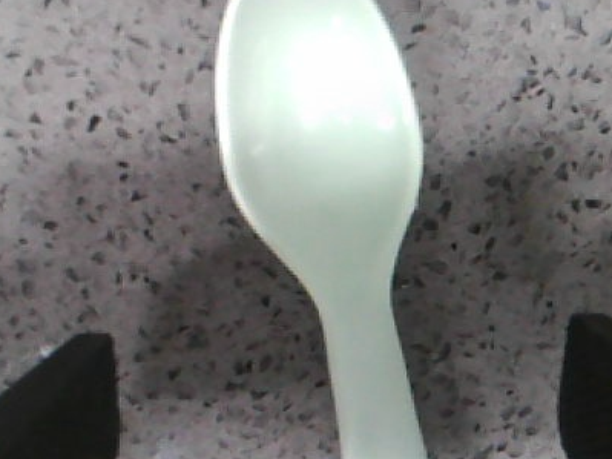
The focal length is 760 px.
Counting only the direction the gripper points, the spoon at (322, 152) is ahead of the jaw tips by 2.2 centimeters.
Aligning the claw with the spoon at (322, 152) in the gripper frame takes 0.2 centimeters to the left and 2.9 centimeters up.
